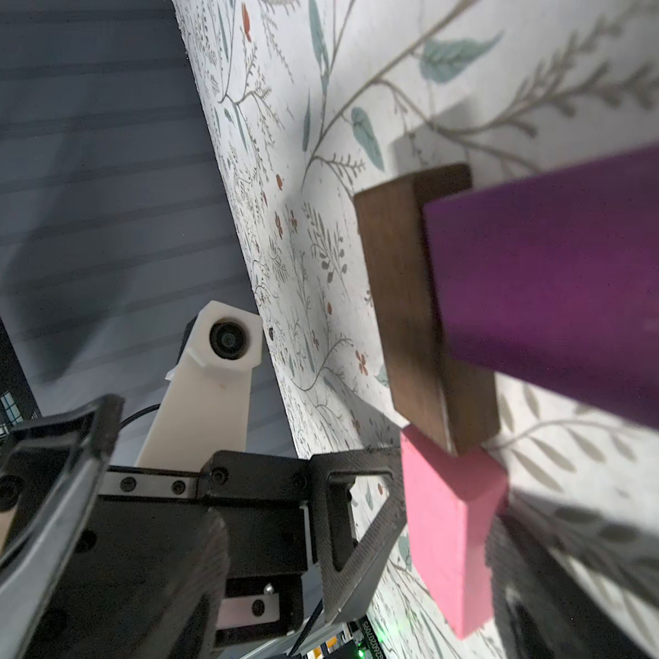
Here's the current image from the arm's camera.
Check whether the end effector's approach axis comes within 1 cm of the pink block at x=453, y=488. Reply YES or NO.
NO.
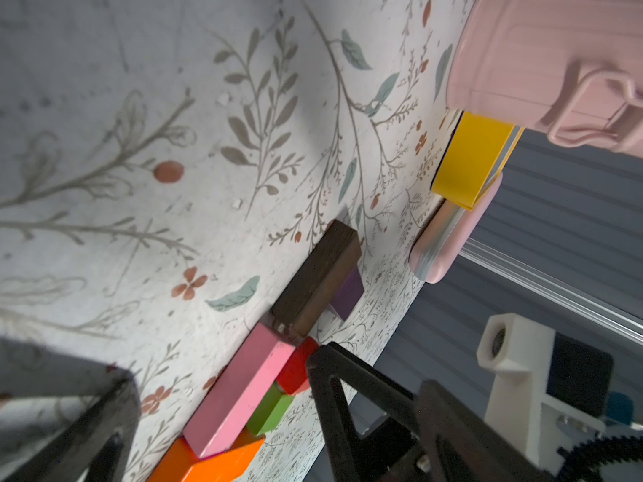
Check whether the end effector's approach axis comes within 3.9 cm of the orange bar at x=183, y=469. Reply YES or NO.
NO.
